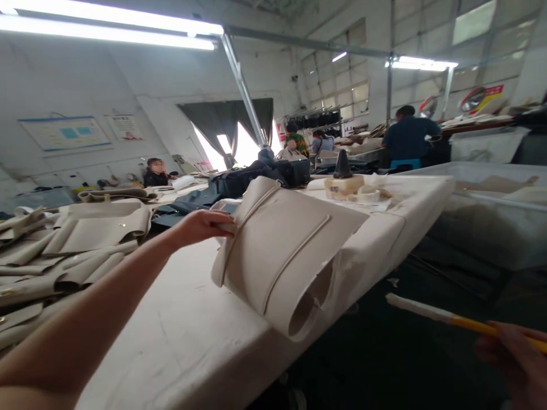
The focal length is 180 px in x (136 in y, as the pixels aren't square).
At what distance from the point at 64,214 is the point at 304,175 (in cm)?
126.2

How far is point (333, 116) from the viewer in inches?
325.77

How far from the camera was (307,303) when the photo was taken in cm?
26.3

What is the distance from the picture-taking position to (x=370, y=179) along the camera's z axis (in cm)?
83.2

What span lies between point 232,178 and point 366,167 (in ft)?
3.209

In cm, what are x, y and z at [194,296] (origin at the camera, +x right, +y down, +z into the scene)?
(-16.7, 25.5, 36.8)

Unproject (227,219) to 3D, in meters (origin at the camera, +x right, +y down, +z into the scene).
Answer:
(-0.082, 0.034, 0.315)

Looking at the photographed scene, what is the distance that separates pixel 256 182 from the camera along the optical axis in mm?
365

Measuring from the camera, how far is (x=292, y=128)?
3117mm

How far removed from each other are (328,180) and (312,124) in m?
7.575

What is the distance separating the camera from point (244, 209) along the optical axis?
332 mm

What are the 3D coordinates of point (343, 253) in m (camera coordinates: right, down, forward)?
(0.159, 0.150, 0.424)

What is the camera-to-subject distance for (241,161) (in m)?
7.414

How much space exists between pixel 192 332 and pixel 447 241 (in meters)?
1.145

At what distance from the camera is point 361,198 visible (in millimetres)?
682

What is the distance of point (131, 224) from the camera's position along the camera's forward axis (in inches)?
31.10
